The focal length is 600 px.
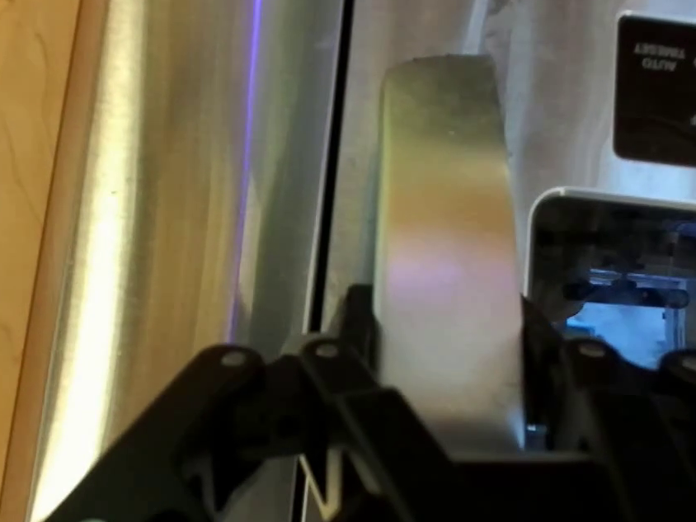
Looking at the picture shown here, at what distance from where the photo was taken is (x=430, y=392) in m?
0.14

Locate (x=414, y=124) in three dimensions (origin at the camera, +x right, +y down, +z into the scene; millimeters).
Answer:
(19, -39, 176)

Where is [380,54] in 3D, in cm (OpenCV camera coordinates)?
(1.0, -6.5, 19.4)

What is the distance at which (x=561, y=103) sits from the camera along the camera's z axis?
0.19 m

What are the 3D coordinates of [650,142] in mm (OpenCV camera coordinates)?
(94, -37, 193)

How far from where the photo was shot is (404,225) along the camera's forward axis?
16.0 cm

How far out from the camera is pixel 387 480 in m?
0.08

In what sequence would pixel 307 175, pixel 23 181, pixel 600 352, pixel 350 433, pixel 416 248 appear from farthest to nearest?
1. pixel 23 181
2. pixel 307 175
3. pixel 416 248
4. pixel 600 352
5. pixel 350 433

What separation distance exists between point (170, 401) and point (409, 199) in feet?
0.28

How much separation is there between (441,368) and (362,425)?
0.174ft

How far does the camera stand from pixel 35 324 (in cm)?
24.3

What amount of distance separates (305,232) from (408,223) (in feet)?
0.12

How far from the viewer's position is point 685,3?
0.20 metres

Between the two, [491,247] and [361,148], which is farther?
[361,148]

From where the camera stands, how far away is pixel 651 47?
199mm

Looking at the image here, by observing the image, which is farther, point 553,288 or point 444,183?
point 553,288

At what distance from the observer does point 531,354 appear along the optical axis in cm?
14.7

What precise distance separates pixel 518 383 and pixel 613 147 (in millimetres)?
92

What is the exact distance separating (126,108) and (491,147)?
0.11 metres

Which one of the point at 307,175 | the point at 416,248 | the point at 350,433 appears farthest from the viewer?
the point at 307,175

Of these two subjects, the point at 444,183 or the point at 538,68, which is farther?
the point at 538,68

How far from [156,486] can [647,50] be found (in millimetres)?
195

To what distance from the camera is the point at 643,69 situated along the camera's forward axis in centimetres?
19.8
